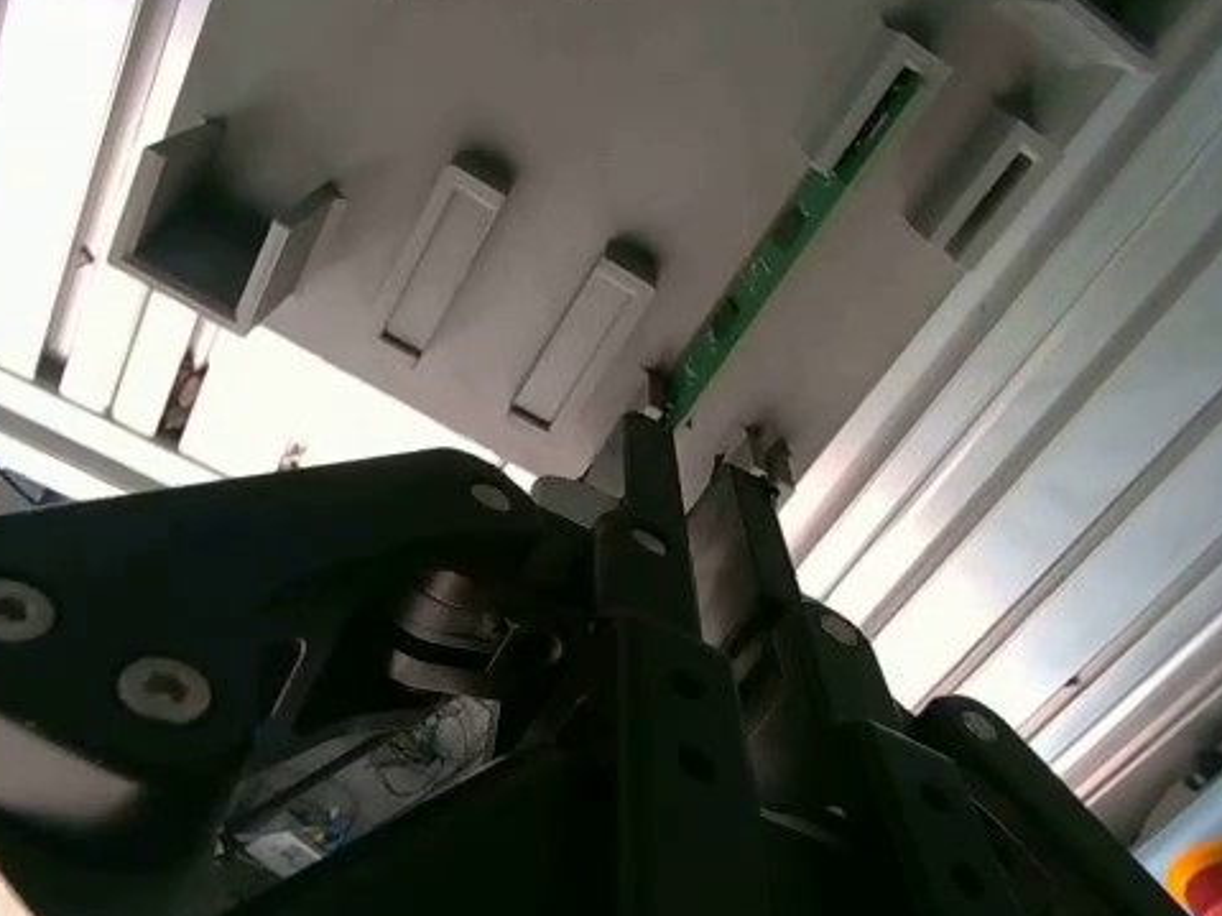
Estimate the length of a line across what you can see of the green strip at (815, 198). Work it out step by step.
Real size ≈ 10.4 cm
Endpoints: (669, 403), (908, 70)
Size in pixels = sqrt((908 - 669)^2 + (403 - 70)^2) = 410 px
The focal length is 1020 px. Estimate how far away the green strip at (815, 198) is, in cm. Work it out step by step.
Distance from the camera = focal length * real size / size in pixels = 1020 * 10.4 / 410 = 25.9 cm
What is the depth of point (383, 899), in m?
0.069
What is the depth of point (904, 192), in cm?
27.2
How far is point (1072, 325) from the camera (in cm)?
29.6
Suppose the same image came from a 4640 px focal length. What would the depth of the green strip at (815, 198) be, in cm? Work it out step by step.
Distance from the camera = focal length * real size / size in pixels = 4640 * 10.4 / 410 = 117.7 cm
